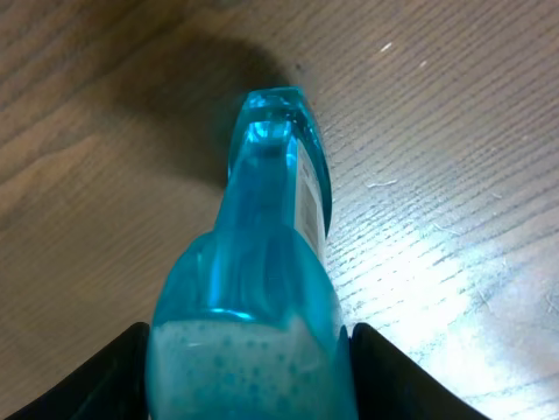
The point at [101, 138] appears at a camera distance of 0.179 meters.
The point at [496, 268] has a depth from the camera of 0.200 meters.
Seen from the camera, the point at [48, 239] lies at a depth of 0.195 meters.
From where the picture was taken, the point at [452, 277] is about 0.202 meters away.
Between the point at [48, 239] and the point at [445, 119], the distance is 0.209 meters.
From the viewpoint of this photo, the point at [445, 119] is 0.177 meters away.
